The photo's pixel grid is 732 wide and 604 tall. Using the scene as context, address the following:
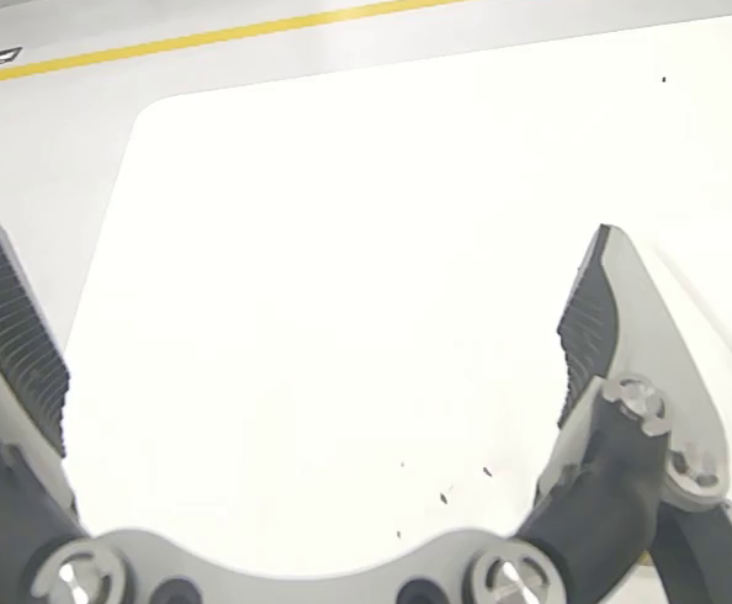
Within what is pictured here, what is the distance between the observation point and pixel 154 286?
0.37 m

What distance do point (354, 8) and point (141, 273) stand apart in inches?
76.96

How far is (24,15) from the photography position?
92.56 inches

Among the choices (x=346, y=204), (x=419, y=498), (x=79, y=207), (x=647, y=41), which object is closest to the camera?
(x=419, y=498)

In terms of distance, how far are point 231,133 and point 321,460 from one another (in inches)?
10.68

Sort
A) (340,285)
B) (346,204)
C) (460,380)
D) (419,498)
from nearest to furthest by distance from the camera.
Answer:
(419,498) → (460,380) → (340,285) → (346,204)

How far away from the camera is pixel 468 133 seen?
0.42 metres

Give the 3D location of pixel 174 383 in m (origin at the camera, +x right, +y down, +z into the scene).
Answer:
(-0.106, 0.046, 0.329)

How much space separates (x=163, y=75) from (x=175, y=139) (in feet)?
5.52

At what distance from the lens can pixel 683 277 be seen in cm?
33.8

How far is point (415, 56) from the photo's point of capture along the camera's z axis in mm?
1790

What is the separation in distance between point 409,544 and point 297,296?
14.6cm

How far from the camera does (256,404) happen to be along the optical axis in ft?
1.04

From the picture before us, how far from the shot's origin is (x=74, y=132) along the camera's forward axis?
1.76 meters

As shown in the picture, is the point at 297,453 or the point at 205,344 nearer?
the point at 297,453

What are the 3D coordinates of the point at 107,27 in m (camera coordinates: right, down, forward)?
(-1.048, -1.102, 2.165)

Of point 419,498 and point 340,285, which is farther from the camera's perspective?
point 340,285

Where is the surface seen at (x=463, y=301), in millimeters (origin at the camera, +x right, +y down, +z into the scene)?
(55, -1, 342)

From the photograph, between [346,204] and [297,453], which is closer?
[297,453]

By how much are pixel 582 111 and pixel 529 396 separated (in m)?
0.23

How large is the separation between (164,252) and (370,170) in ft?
0.50

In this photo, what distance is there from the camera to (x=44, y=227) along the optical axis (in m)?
1.51

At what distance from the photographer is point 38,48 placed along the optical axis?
7.008 ft
